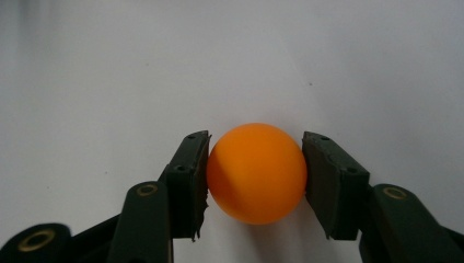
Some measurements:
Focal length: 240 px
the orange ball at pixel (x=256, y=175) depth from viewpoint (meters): 0.078
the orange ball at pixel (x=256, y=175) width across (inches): 1.4
